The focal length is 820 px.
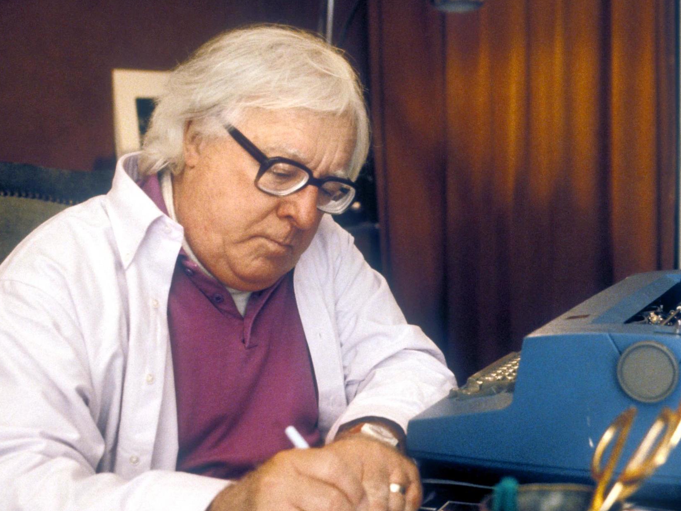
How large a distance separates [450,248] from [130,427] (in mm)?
2196

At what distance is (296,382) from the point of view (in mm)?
1352

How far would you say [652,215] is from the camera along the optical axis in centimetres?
279

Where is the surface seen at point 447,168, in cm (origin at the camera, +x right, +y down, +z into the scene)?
(42, -34, 317)

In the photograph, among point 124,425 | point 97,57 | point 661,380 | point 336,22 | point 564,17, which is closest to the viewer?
point 661,380

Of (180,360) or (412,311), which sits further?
(412,311)

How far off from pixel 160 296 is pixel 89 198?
389 mm

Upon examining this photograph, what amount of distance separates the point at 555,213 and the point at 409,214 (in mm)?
602

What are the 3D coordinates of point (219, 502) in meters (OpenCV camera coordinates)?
(-0.12, 0.24, 0.80)

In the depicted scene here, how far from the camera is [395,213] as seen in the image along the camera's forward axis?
3.30 metres

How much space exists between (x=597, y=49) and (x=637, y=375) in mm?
2278

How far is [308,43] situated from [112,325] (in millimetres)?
530

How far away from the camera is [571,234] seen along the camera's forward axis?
294 centimetres

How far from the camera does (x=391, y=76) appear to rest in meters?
3.24

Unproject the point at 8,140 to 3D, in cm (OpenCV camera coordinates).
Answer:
(-84, -29, 213)

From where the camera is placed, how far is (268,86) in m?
1.21

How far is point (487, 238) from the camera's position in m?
3.11

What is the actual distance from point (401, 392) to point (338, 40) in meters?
2.05

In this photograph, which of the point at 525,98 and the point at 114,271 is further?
the point at 525,98

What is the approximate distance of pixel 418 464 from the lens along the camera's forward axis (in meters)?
0.99

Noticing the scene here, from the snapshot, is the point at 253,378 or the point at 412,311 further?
the point at 412,311

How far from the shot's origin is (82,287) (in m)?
1.11

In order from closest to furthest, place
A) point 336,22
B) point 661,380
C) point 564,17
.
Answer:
point 661,380 < point 564,17 < point 336,22
